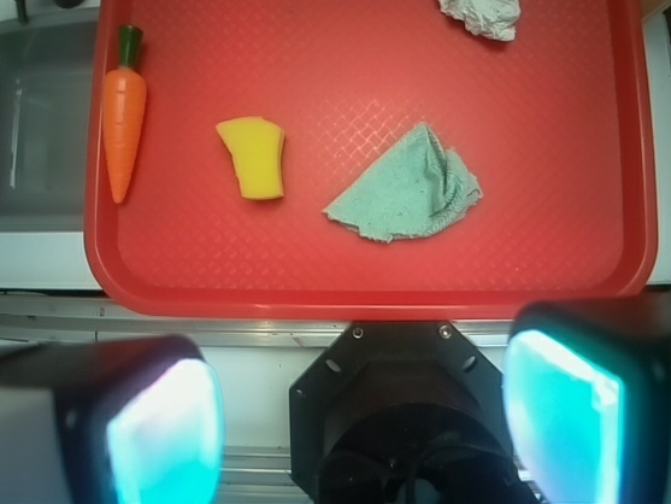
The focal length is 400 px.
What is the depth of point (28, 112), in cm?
28.7
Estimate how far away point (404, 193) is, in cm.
28.0
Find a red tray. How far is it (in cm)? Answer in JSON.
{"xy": [375, 300], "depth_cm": 27.7}
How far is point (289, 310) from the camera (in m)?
0.27
